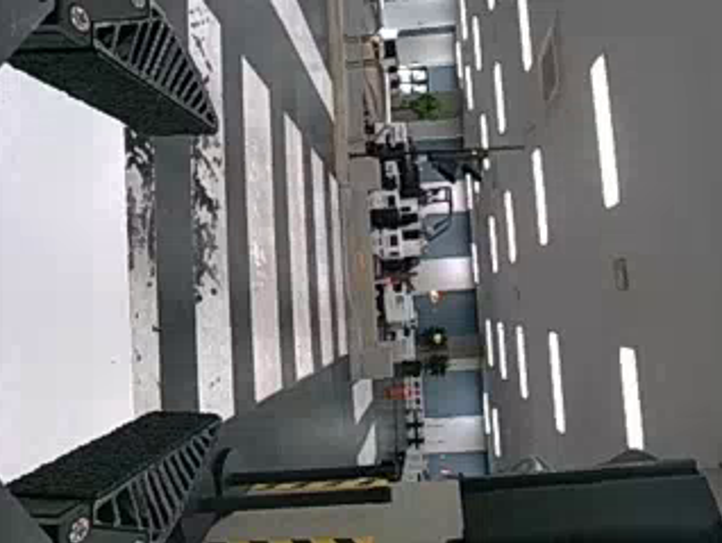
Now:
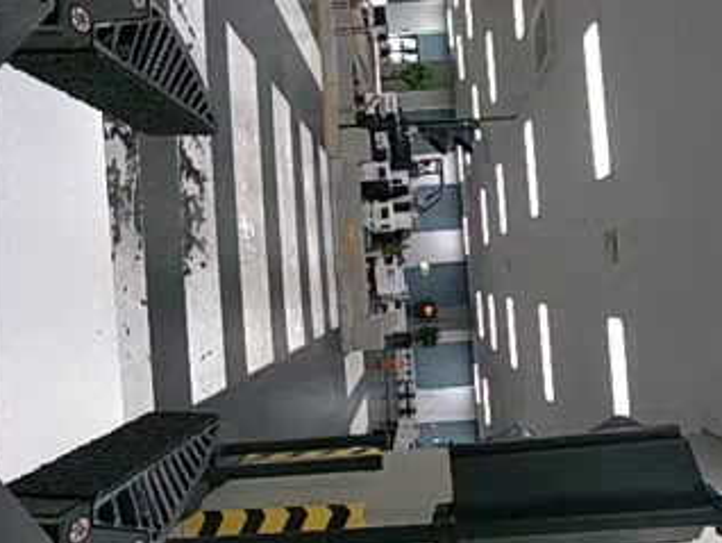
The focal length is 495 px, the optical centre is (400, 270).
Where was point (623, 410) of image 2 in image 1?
[637, 442]
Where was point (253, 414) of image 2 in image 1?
[260, 443]
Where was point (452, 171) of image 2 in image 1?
[461, 199]
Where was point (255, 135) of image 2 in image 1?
[267, 162]
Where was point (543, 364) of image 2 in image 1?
[554, 394]
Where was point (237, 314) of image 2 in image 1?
[246, 342]
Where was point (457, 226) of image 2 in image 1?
[466, 253]
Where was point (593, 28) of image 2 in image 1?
[600, 62]
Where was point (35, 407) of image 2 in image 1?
[48, 437]
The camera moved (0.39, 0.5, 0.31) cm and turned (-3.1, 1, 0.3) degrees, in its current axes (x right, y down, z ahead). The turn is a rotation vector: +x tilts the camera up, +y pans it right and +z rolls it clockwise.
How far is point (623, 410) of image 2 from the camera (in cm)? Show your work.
In image 1: (637, 442)
Lens distortion: small
Without the rotation = (637, 442) rotated by (3.1, -1, -0.3) degrees = (623, 410)
Parallax in x = 623 - 623 = 0 px, too small to triangulate
Estimated depth ≈ 400.4 cm
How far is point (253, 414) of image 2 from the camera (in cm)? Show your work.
In image 1: (260, 443)
Lens distortion: small
Without the rotation = (260, 443) rotated by (3.1, -1, -0.3) degrees = (254, 415)
Parallax in x = 254 - 253 = 1 px, too small to triangulate
Estimated depth ≈ 311.1 cm
